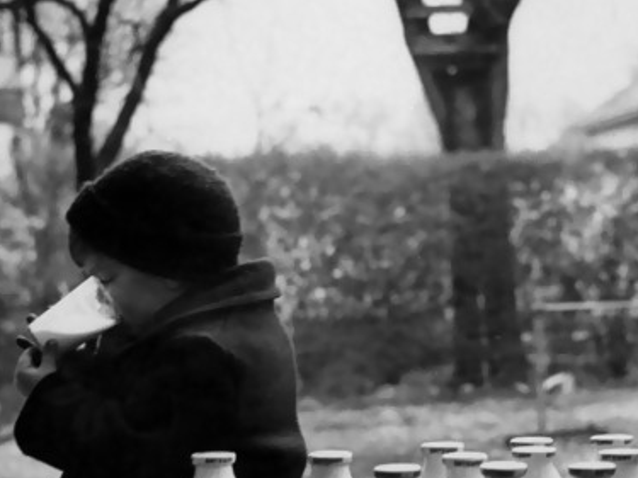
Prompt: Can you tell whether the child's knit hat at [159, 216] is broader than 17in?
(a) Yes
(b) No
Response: (b) No

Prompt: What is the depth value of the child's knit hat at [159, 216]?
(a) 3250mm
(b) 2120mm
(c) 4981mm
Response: (b) 2120mm

